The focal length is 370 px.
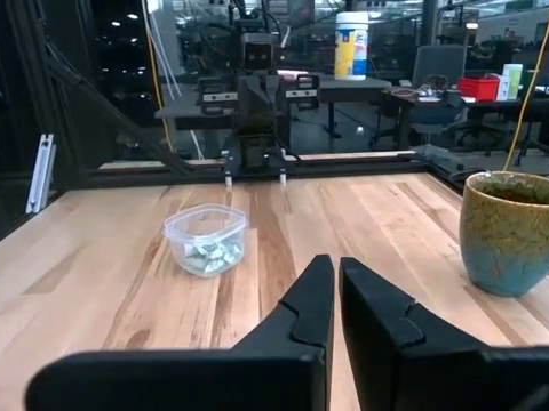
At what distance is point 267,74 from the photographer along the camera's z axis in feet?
1.807

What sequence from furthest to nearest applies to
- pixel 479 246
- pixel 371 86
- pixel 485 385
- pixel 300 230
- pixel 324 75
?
pixel 324 75 → pixel 371 86 → pixel 300 230 → pixel 479 246 → pixel 485 385

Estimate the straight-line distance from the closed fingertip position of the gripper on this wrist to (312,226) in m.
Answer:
0.443

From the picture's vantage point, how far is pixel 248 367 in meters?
0.035

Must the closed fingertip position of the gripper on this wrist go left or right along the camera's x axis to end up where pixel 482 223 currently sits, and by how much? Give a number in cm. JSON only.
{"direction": "right", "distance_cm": 18.3}

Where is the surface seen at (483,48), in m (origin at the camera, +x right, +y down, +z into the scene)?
(1.934, -1.459, 3.276)

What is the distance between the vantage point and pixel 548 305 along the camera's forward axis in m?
0.353

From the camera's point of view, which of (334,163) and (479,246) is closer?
(479,246)

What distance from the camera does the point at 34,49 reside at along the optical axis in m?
0.620

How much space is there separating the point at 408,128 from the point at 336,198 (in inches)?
94.46

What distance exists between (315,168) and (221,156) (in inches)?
9.18

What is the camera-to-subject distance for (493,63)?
10.656ft

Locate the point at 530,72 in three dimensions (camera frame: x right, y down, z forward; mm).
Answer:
(1812, -946, 2475)

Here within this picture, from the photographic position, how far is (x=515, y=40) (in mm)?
3262

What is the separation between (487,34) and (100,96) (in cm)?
372.3

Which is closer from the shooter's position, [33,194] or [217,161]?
[33,194]

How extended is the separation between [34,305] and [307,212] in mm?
368

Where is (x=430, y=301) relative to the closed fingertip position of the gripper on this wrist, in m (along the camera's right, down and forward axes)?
(0.141, 0.081, 0.262)

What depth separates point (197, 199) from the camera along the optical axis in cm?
66.6

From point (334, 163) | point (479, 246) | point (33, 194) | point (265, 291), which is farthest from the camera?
point (334, 163)

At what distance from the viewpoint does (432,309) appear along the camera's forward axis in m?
0.358

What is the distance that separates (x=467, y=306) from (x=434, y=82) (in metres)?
2.707

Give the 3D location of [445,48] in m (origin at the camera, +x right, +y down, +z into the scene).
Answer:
(1.289, -1.186, 2.693)

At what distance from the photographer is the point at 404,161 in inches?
31.69

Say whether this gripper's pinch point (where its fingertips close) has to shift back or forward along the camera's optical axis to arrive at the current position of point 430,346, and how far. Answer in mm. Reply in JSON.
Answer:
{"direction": "back", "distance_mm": 52}

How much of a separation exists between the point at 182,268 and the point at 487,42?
3854 millimetres
